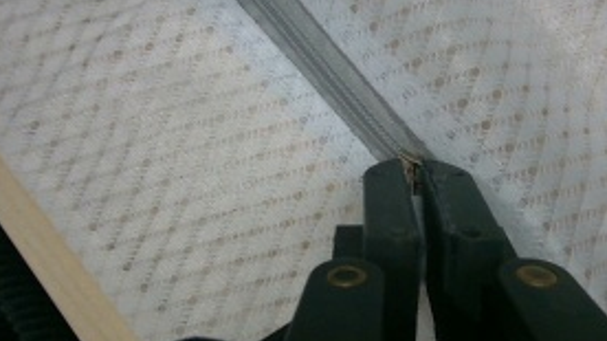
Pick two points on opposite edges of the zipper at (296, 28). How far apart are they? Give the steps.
Actual span ≈ 1.1 cm
Endpoints: (278, 45), (311, 16)
Span in pixels = √((311 - 278)² + (45 - 16)²) = 44 px
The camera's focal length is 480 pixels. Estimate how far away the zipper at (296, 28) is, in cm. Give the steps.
Distance = focal length × actual span / span in pixels = 480 × 1.1 / 44 = 12.0 cm
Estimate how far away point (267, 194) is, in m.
0.118
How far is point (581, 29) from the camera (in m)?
0.115
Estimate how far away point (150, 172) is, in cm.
12.0
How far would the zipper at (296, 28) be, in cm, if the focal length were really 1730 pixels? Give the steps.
Distance = focal length × actual span / span in pixels = 1730 × 1.1 / 44 = 43.3 cm
